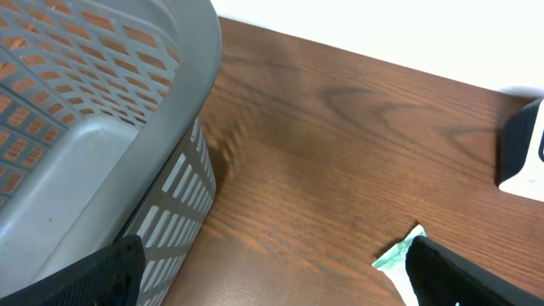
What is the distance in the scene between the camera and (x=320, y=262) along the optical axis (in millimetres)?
358

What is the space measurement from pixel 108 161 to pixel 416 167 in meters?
0.447

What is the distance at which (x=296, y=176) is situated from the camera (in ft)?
1.308

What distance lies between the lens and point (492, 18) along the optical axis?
355mm

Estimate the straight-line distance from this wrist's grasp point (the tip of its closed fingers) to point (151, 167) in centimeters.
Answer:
7.2

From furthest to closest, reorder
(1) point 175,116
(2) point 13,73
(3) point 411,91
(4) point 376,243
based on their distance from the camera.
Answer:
(3) point 411,91
(4) point 376,243
(2) point 13,73
(1) point 175,116

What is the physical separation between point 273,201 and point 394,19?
320 millimetres

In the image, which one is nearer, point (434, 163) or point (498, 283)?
point (498, 283)

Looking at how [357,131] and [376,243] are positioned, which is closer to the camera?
[376,243]

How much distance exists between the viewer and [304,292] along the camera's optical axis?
1.135ft

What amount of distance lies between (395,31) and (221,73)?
0.928ft

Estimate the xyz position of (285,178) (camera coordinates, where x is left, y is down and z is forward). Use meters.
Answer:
(-0.017, 0.035, 0.398)

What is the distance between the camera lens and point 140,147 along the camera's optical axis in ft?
0.437

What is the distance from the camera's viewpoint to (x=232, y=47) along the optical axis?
18.88 inches

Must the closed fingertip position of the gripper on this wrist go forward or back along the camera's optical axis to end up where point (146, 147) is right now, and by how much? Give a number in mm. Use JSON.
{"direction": "forward", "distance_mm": 38}

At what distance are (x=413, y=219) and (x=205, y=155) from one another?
0.295 meters

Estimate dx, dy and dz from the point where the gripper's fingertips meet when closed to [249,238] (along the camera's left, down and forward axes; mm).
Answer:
(31, 79, 273)

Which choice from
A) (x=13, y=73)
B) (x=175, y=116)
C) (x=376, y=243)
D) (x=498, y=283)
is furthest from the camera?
(x=376, y=243)

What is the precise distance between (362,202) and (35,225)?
1.446 feet

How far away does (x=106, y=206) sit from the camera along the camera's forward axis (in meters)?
0.123

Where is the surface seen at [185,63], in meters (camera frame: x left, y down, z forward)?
(0.047, -0.048, 0.147)

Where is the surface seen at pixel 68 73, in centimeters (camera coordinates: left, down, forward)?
(23.5, -9.2, 31.3)

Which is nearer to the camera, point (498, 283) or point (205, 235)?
point (498, 283)

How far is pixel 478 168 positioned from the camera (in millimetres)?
406

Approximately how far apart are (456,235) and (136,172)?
1.345ft

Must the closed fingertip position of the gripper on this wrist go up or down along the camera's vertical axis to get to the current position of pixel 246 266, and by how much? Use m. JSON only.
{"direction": "down", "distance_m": 0.112}

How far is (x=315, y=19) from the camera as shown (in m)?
0.450
